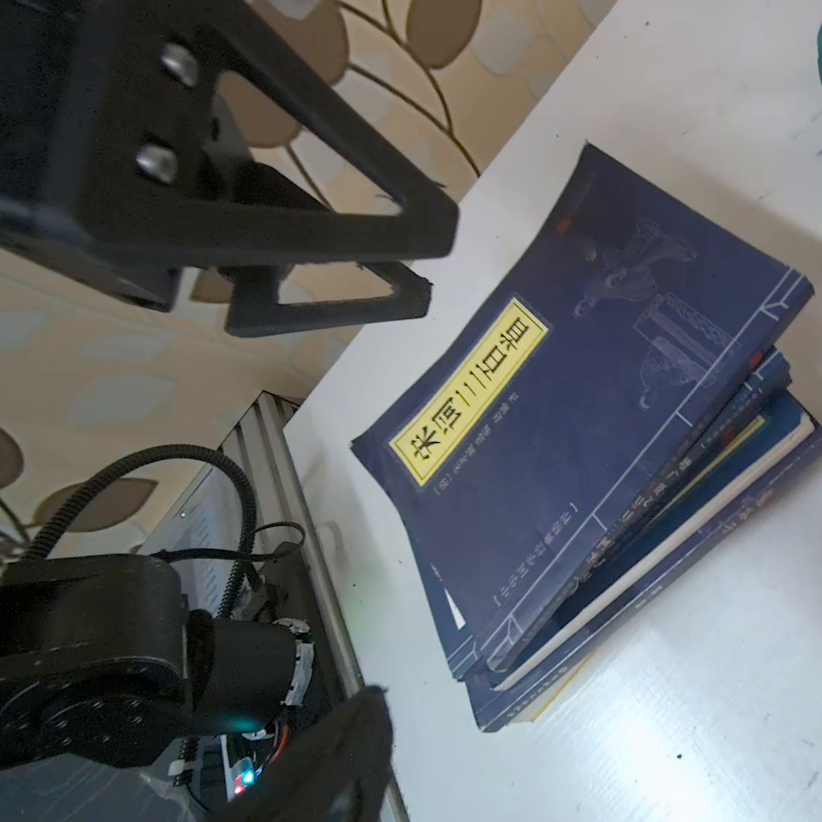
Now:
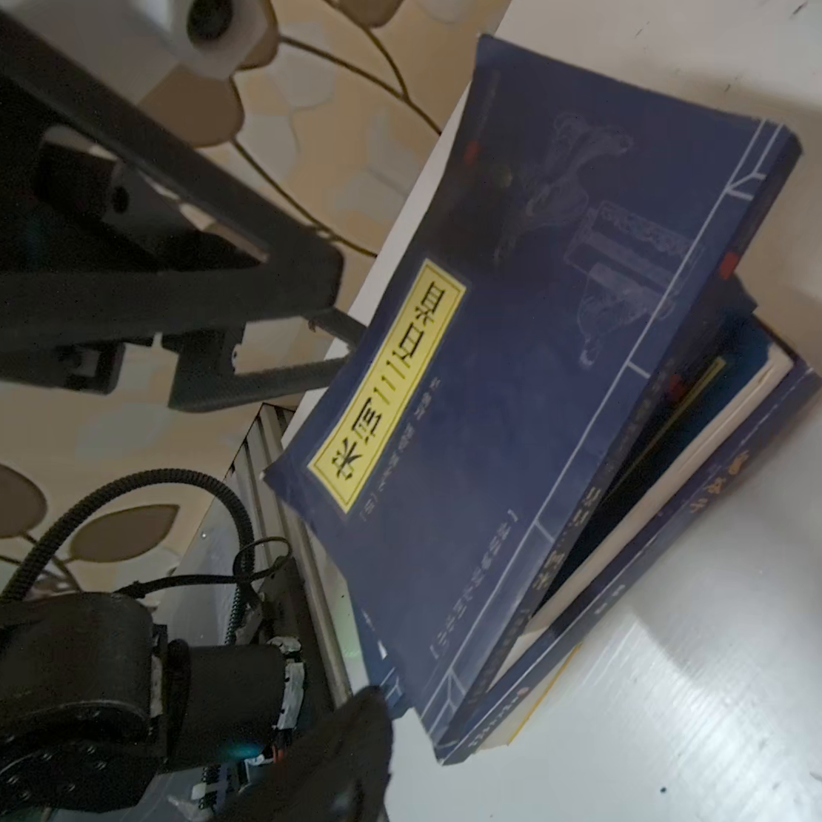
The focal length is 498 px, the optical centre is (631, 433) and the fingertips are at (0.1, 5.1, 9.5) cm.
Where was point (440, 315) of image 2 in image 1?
[523, 345]
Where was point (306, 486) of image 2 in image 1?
[386, 459]
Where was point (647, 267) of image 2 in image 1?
[697, 348]
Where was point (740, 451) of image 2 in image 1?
[768, 489]
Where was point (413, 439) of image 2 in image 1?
[489, 437]
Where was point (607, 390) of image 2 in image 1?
[658, 429]
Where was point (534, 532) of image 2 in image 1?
[591, 521]
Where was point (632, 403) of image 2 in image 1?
[677, 442]
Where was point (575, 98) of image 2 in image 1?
[655, 211]
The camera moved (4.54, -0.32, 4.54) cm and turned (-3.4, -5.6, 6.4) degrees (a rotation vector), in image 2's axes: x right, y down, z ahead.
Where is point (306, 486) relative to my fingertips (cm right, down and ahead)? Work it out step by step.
In image 1: (386, 459)
Lens distortion: small
Corrected for the turn = (386, 459) rotated by (3.4, 5.6, -6.4) degrees = (447, 452)
Parallax in x = 447 - 306 = 141 px
Pixels from centre = 447 - 631 = -184 px
Depth = (focal length · move right - pixels from centre · move ahead) / parallax = (498 · 4.54 - (-184) · 4.54) / 141 = (2260.92 - (-835.36)) / 141 = 3096.28 / 141 = 22.0 cm
Right of the camera = (x - centre x) · depth / focal length = (306 - 631) · 22.0 / 498 = -14.4 cm
Down from the camera = (y - centre y) · depth / focal length = (486 - 433) · 22.0 / 498 = 2.3 cm
Offset = (right, down, depth) - fingertips = (-14.4, 2.3, 22.0) - (0.1, 5.1, 9.5) = (-14.5, -2.8, 12.5) cm
Would closing now pinch that exact spot? no
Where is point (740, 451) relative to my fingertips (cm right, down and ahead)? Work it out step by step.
In image 1: (768, 489)
Lens distortion: small
Corrected for the turn = (768, 489) rotated by (3.4, 5.6, -6.4) degrees = (825, 442)
Parallax in x = 825 - 740 = 85 px
Pixels from centre = 825 - 631 = 194 px
Depth = (focal length · move right - pixels from centre · move ahead) / parallax = (498 · 4.54 - 194 · 4.54) / 85 = (2260.92 - 880.76) / 85 = 1380.16 / 85 = 16.2 cm
Right of the camera = (x - centre x) · depth / focal length = (740 - 631) · 16.2 / 498 = 3.5 cm
Down from the camera = (y - centre y) · depth / focal length = (451 - 433) · 16.2 / 498 = 0.6 cm
Offset = (right, down, depth) - fingertips = (3.5, 0.6, 16.2) - (0.1, 5.1, 9.5) = (3.4, -4.5, 6.7) cm
Would closing now pinch that exact spot? no
